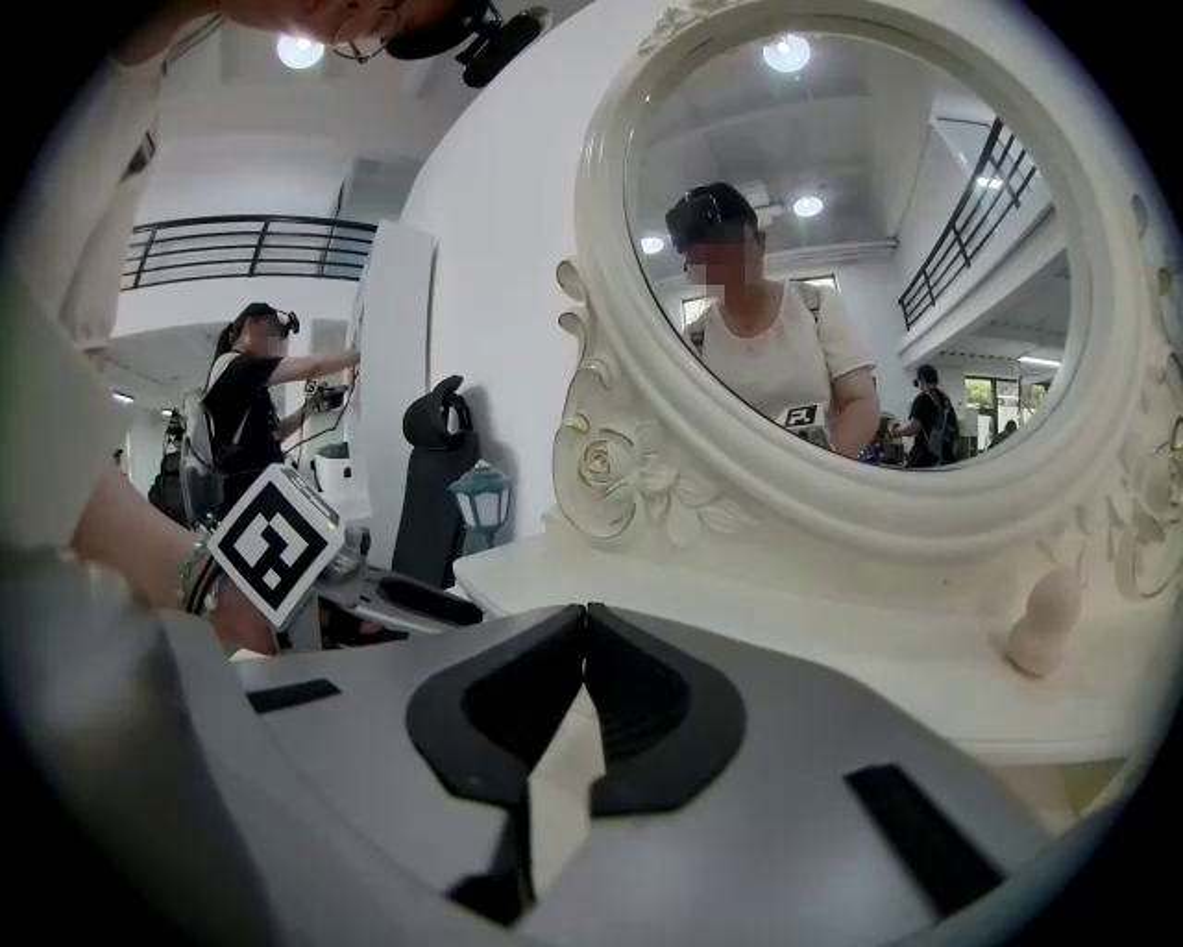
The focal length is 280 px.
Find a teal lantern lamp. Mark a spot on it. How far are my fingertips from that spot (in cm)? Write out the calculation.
Where the fingertips would meet: at (577, 600), depth ≈ 10.7 cm
Teal lantern lamp: at (483, 494), depth ≈ 31.8 cm
Ahead = object depth - fingertip depth = 31.8 - 10.7 = 21.1 cm
Right of the fingertips ≈ -12.6 cm
Down from the fingertips ≈ -2.2 cm
Total distance = sqrt(ahead^2 + right^2 + down^2) = sqrt(21.1^2 + (-12.6)^2 + (-2.2)^2) = 24.7 cm
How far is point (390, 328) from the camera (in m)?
0.790
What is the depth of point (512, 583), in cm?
22.7
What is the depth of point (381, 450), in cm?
80.6
